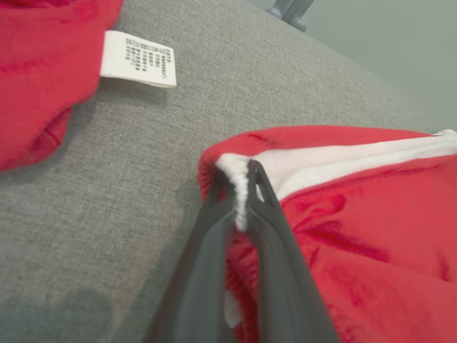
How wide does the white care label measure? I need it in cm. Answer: 3.1 cm
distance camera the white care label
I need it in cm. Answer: 11.5 cm
